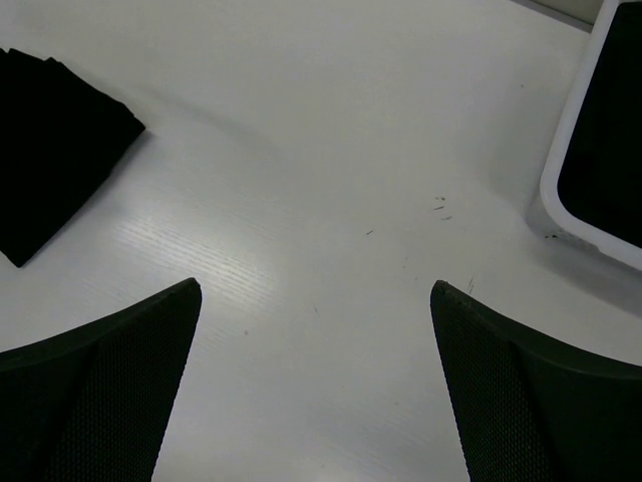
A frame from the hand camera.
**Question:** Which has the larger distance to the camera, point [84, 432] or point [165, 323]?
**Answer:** point [165, 323]

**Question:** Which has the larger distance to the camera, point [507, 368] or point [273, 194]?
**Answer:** point [273, 194]

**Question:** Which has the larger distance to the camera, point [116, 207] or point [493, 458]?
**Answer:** point [116, 207]

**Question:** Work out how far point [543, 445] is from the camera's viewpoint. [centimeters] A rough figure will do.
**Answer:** 7

